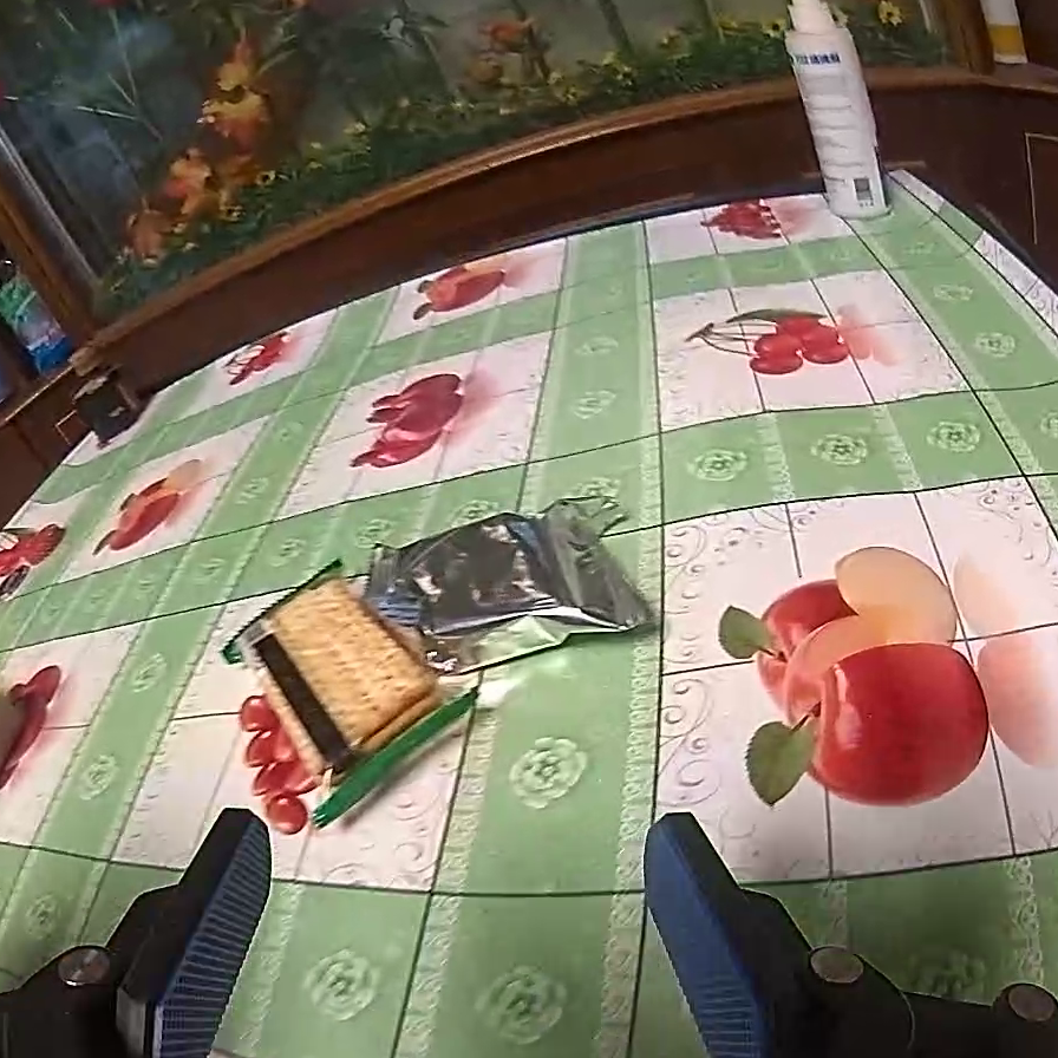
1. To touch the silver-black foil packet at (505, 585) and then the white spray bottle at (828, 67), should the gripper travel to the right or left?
Right.
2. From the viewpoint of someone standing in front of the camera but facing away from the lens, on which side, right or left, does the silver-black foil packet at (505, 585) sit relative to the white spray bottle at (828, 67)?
Left.
